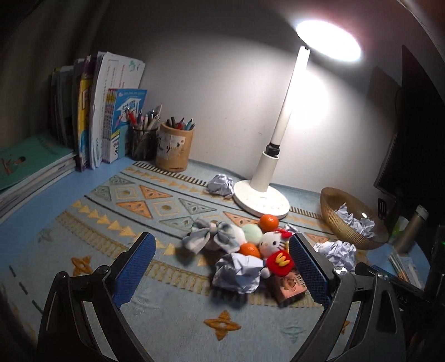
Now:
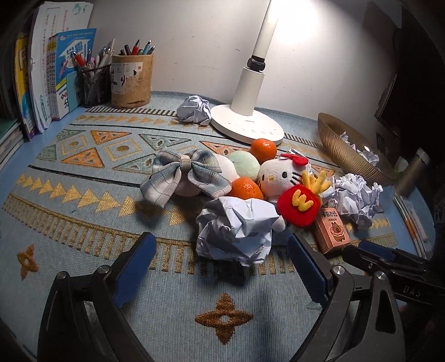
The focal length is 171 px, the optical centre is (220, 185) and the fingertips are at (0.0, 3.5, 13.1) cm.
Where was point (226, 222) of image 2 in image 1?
[232, 266]
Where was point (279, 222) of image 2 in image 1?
[264, 271]
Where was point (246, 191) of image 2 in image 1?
[248, 251]
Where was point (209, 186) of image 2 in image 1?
[225, 246]
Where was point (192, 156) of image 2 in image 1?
[218, 226]
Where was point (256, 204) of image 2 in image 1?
[251, 258]
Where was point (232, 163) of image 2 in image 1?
[243, 232]
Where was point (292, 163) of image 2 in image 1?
[281, 236]
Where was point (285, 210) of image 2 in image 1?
[271, 265]
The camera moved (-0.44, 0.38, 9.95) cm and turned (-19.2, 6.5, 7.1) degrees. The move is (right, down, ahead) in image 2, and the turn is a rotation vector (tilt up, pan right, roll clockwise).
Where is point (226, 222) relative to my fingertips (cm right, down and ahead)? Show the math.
Same point in image 1: (232, 266)
Lens distortion: too large to triangulate
Depth ≈ 10.7 cm
Right of the camera = (x - centre x) × depth / focal length = (226 - 220) × 10.7 / 171 = 0.4 cm
Down from the camera = (y - centre y) × depth / focal length = (222 - 185) × 10.7 / 171 = 2.3 cm
From the fingertips = (right, down, depth) - fingertips = (0.4, 2.3, 10.7) - (0.0, 3.5, 13.1) = (0.4, -1.2, -2.4) cm
Between the fingers? maybe
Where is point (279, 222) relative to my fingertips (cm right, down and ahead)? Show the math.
Same point in image 1: (264, 271)
Lens distortion: too large to triangulate
Depth ≈ 13.6 cm
Right of the camera ≈ 5.0 cm
Down from the camera ≈ 3.1 cm
From the fingertips = (right, down, depth) - fingertips = (5.0, 3.1, 13.6) - (0.0, 3.5, 13.1) = (5.0, -0.4, 0.5) cm
Between the fingers? maybe
